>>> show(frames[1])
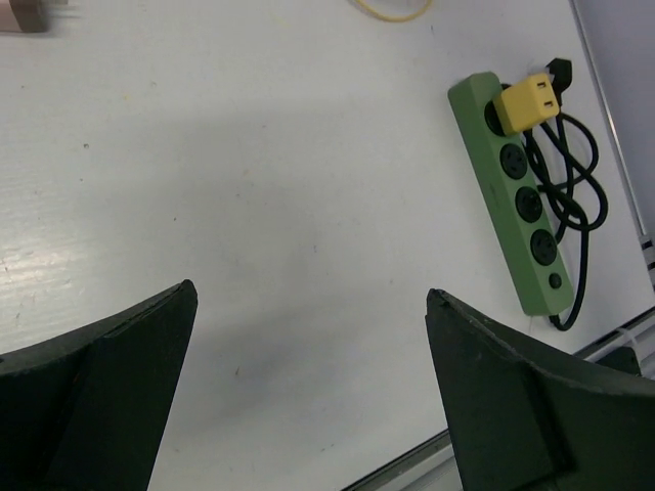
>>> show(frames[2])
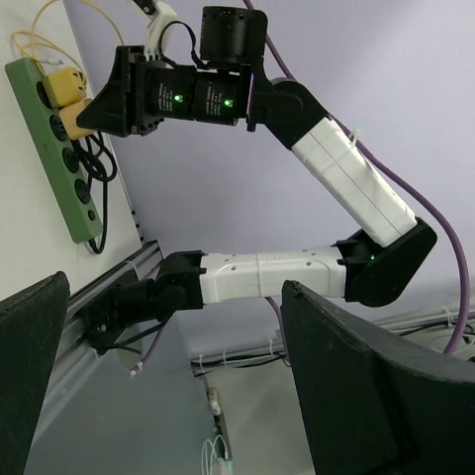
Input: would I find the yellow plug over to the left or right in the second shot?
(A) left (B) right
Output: (A)
